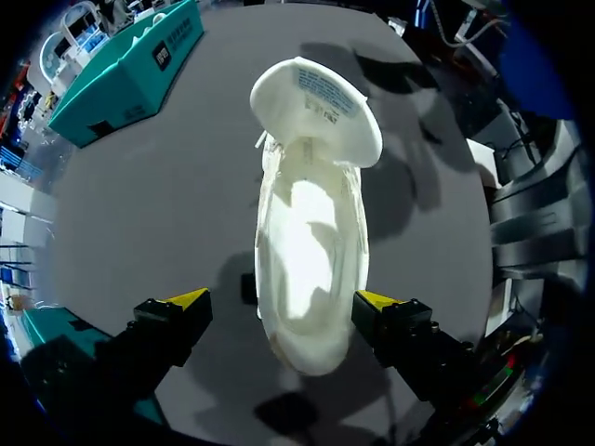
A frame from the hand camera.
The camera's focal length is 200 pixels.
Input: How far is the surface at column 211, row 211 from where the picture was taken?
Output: 22.5 cm.
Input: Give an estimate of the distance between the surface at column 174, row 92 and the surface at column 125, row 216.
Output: 24.7 cm.
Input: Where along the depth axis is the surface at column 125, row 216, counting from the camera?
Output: 22.3 cm.
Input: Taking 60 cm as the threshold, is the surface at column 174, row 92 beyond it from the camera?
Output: No.
